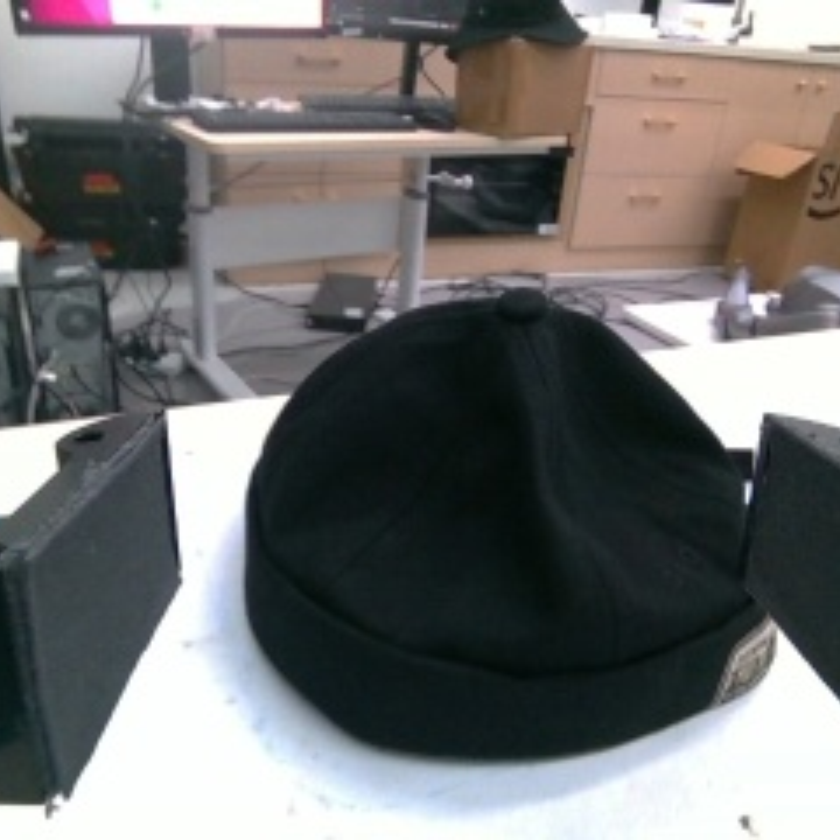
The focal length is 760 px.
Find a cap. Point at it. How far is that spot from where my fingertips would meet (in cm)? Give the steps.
Where the fingertips would meet: at (450, 469), depth ≈ 11.4 cm
Cap: at (505, 614), depth ≈ 21.1 cm
Ahead = object depth - fingertip depth = 21.1 - 11.4 = 9.7 cm
Right of the fingertips ≈ 2.4 cm
Down from the fingertips ≈ 4.7 cm
Straight-line distance = sqrt(ahead^2 + right^2 + down^2) = sqrt(9.7^2 + 2.4^2 + 4.7^2) = 11.0 cm
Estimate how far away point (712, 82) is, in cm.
285.4
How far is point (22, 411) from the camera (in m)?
1.424
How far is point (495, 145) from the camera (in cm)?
151.2
